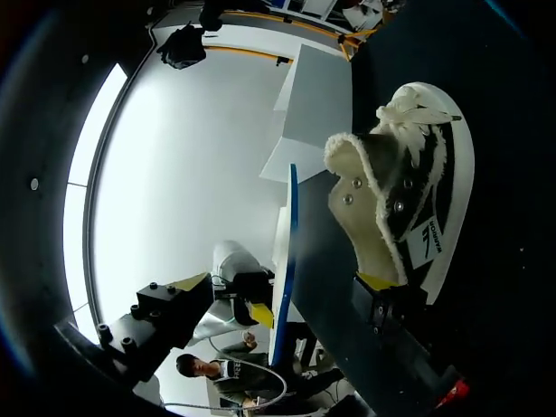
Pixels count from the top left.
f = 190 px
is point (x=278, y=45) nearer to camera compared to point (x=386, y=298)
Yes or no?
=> no
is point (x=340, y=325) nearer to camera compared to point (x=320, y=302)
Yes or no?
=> yes
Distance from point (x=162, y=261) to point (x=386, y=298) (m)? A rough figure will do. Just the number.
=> 1.7
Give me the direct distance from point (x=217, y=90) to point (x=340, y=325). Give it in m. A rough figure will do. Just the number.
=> 1.9
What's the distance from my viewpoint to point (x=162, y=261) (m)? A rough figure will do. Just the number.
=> 1.4
